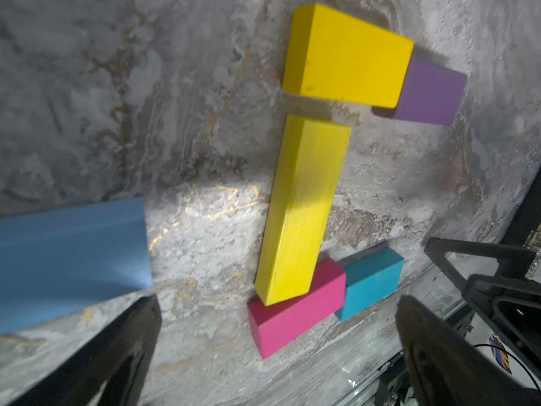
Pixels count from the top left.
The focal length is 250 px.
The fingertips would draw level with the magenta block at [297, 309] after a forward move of 3 cm.
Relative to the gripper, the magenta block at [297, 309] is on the right.
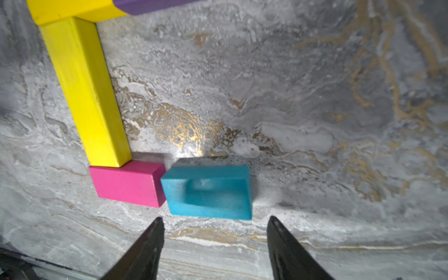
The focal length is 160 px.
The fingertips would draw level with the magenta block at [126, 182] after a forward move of 3 cm.
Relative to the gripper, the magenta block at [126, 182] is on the left.
